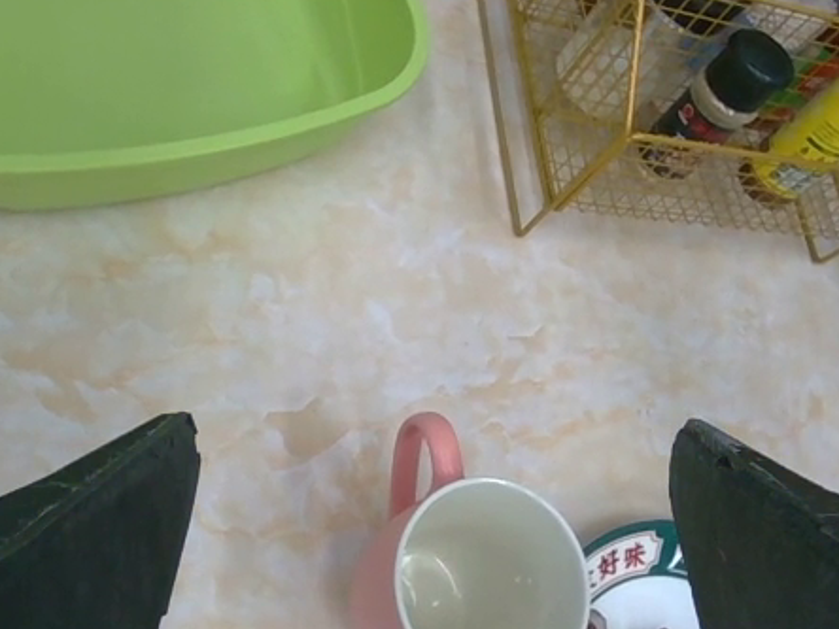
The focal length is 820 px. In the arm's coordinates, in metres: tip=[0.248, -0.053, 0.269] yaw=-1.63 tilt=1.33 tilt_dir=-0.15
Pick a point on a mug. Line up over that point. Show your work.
Mug: at (469, 588)
Spot straight below the gripper: (223, 604)
Gap right in the picture ≈ 0.111 m
Gap up in the picture ≈ 0.010 m
Picture right, in the arm's axes = (cos(yaw), sin(yaw)) = (cos(-1.63), sin(-1.63)) = (-0.059, -0.998)
Picture up, in the arm's axes = (-sin(yaw), cos(yaw)) = (0.998, -0.059)
Move = gap right * picture right + gap up * picture up = 0.111 * (-0.059, -0.998) + 0.010 * (0.998, -0.059) = (0.003, -0.111) m
Target = tip + move = (0.248, -0.053) + (0.003, -0.111) = (0.251, -0.164) m
Length of the move = sqrt(0.003^2 + (-0.111)^2) = 0.111 m
Lined up to begin with (within 0.02 m)? 0.111 >= 0.02, so no
